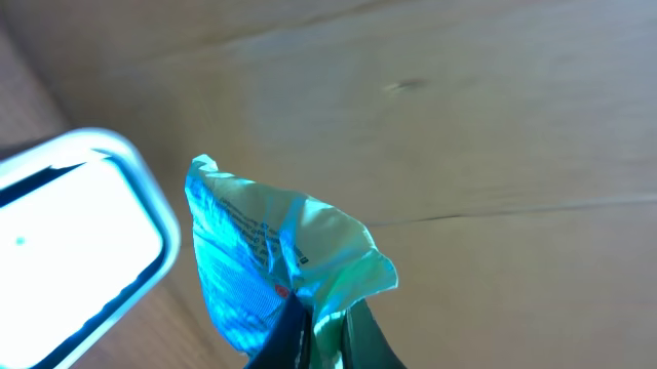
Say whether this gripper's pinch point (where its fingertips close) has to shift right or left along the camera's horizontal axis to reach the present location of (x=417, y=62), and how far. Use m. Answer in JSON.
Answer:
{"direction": "right", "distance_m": 0.052}

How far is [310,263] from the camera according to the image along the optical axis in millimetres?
83

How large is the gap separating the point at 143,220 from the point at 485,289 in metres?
0.251

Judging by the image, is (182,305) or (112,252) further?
(182,305)

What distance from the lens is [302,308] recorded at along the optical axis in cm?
7.8

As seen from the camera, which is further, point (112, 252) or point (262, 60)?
point (262, 60)

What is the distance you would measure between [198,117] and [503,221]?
222 millimetres

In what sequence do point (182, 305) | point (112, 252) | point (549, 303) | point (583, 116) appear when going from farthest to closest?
point (182, 305) > point (549, 303) > point (583, 116) > point (112, 252)

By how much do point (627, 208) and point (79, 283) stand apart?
318mm

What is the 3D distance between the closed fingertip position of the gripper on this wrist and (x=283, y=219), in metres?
0.027

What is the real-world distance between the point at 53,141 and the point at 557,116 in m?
0.257

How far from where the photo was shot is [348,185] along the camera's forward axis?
23.3cm

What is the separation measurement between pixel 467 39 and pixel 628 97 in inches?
3.85

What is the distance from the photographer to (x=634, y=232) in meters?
0.227

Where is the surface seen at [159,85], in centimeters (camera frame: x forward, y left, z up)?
(21.2, 10.6, 6.3)

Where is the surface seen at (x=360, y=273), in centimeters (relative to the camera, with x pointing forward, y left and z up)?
(8.2, -0.9, -2.2)

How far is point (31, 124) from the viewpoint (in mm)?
200

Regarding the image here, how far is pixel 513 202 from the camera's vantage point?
22.5 centimetres

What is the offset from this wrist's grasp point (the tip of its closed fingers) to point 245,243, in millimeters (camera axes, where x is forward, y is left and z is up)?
(4, 24, 17)

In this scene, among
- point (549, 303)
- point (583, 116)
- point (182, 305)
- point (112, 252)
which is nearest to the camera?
point (112, 252)

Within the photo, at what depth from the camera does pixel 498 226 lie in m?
0.236

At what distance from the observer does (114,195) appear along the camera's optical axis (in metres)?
0.155

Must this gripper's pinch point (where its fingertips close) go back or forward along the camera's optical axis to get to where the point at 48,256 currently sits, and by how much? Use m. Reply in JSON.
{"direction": "forward", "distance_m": 0.039}

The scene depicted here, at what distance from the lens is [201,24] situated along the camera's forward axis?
0.630 ft

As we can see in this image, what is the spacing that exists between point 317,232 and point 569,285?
0.261 m

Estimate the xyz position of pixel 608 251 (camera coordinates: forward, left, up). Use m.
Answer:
(0.237, -0.203, -0.049)
